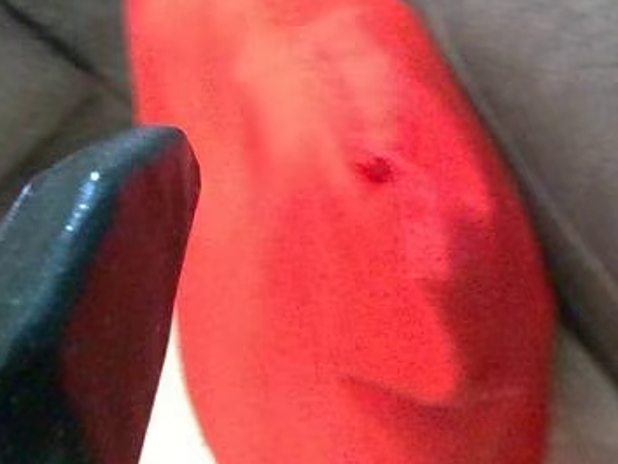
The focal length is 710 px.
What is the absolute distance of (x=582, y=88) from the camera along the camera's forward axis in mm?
172

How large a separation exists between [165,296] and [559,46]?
0.450 ft

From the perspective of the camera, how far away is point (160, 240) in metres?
0.09

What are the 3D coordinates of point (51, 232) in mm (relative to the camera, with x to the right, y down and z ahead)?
(-24, 0, 68)

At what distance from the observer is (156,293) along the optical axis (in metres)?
0.08

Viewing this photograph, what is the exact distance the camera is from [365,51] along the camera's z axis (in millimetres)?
175

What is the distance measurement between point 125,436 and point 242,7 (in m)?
0.17

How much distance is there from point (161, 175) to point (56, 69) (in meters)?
0.89

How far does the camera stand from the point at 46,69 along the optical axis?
35.21 inches

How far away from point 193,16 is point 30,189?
18.3 centimetres

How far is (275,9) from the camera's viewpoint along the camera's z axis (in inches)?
8.03

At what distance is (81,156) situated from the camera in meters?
0.08

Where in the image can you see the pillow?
(356, 253)

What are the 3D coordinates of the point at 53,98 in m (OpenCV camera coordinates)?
(-0.328, -0.172, 0.923)

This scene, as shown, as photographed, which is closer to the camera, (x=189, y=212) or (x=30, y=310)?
(x=30, y=310)

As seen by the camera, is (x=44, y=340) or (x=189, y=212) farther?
(x=189, y=212)

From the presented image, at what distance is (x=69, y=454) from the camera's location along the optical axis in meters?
0.07

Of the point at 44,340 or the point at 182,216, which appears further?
the point at 182,216
